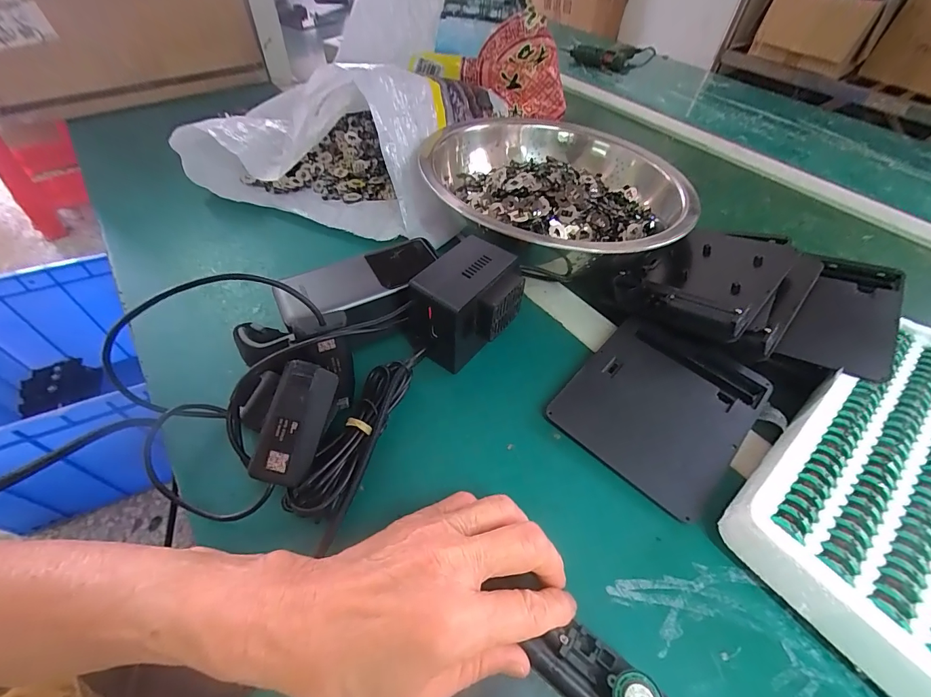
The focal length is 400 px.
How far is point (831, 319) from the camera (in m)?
0.30
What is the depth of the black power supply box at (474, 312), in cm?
30.0
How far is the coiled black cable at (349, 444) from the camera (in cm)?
26.2
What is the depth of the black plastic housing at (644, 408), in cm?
28.7
